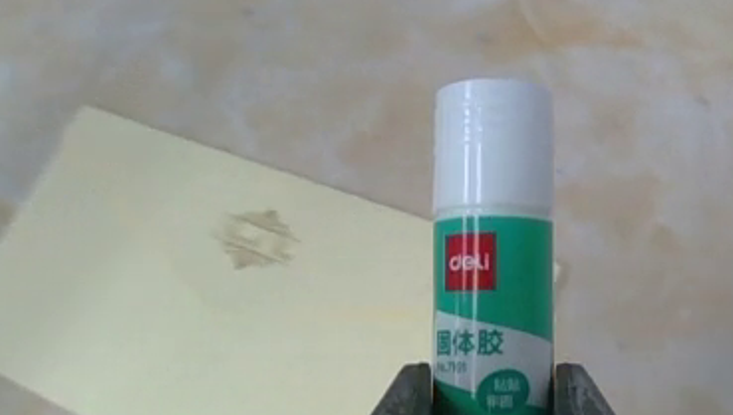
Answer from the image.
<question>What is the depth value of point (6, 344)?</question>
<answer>348 millimetres</answer>
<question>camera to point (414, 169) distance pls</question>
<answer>313 millimetres</answer>
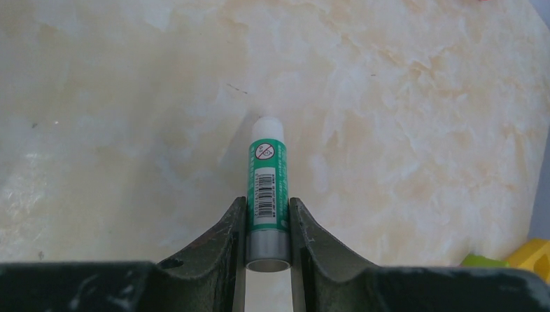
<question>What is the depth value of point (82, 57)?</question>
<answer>135 millimetres</answer>
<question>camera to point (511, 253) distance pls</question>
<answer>314 millimetres</answer>
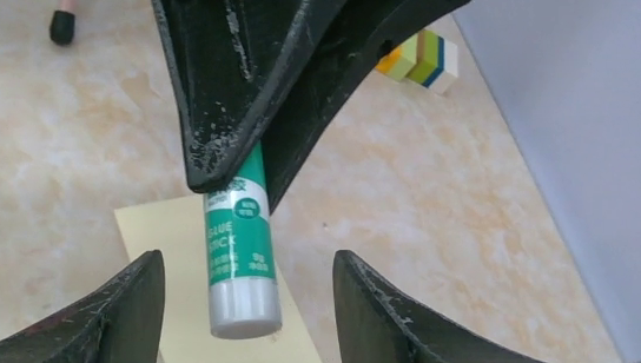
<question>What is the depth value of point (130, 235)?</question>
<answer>350 millimetres</answer>
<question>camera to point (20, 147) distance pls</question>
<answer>346 millimetres</answer>
